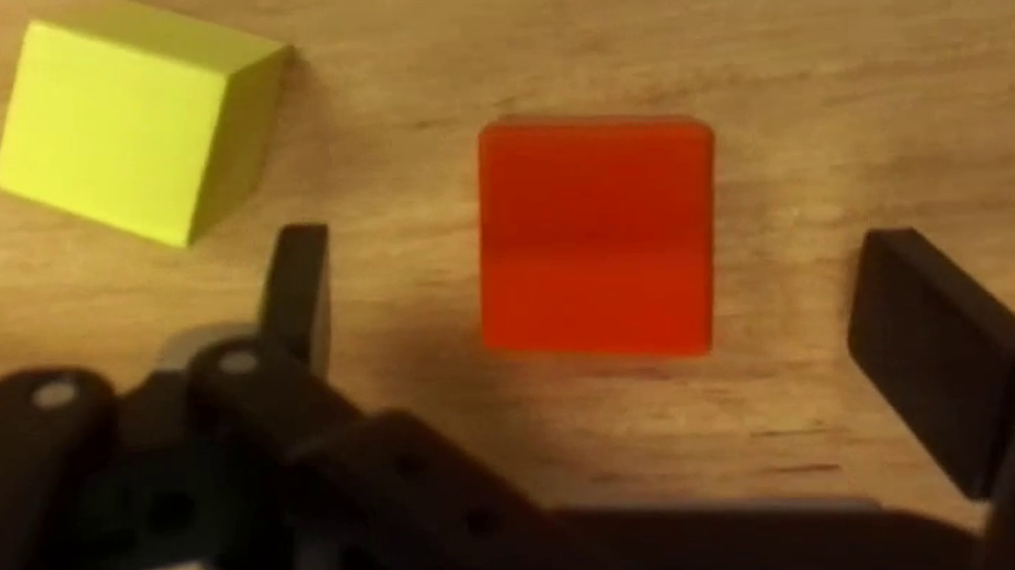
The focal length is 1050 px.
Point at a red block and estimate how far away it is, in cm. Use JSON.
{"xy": [596, 242], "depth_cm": 14.5}
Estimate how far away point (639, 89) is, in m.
0.172
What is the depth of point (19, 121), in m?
0.163
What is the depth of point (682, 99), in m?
0.170
